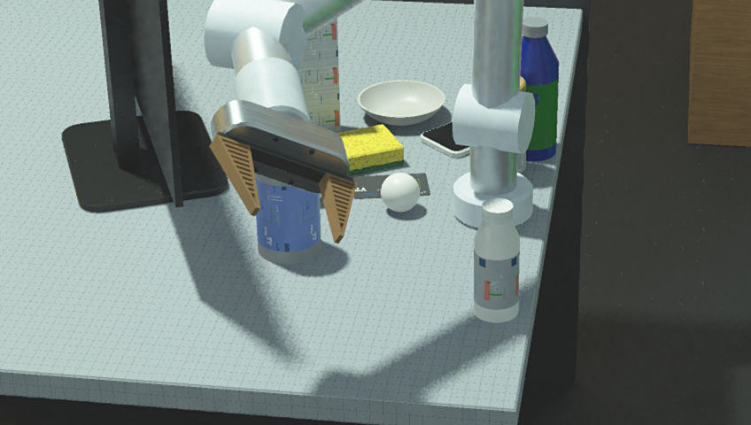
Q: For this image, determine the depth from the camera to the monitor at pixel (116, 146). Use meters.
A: about 2.06 m
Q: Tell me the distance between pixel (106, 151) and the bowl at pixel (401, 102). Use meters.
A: about 0.37 m
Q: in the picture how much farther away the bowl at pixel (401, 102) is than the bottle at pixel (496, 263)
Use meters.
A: about 0.48 m
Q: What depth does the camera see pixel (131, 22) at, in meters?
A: about 1.96 m
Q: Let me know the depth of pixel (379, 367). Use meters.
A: about 1.70 m
